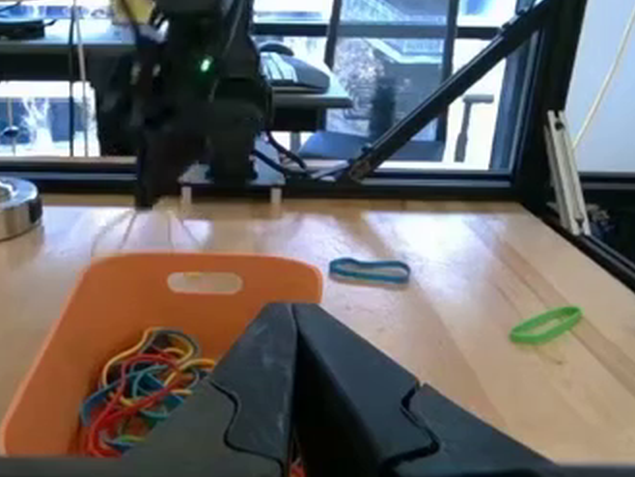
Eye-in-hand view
is the surface at 585,286 further away than 1000 mm from cam
Answer: Nope
For my depth test, please say which of the surface at 18,255 and the surface at 431,373 is the farther object.
Answer: The surface at 18,255
Camera-to-surface at 512,136 range?
Answer: 789 mm
Tell me the depth offset from the surface at 228,43 to the surface at 209,184.
Answer: 231 mm
Is the camera more than 300 mm away from the surface at 479,358?
Answer: Yep
